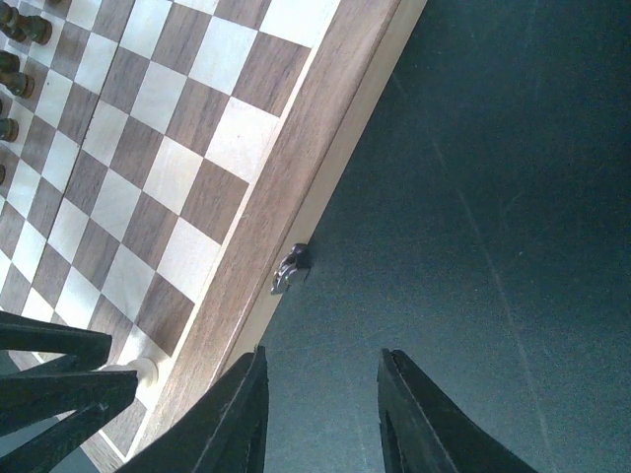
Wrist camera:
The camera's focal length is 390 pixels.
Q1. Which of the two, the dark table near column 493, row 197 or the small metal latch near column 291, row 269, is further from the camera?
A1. The small metal latch

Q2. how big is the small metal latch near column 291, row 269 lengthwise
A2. Roughly 2.5 cm

